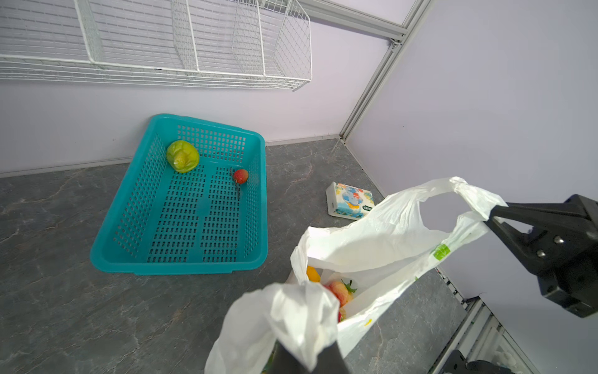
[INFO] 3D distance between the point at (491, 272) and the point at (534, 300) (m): 0.100
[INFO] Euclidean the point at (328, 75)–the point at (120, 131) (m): 0.580
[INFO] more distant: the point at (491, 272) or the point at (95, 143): point at (491, 272)
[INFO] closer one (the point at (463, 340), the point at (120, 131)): point at (120, 131)
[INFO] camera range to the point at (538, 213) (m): 0.211
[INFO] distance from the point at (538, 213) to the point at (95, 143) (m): 0.762
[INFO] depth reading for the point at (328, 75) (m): 0.676
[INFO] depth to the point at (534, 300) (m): 0.566
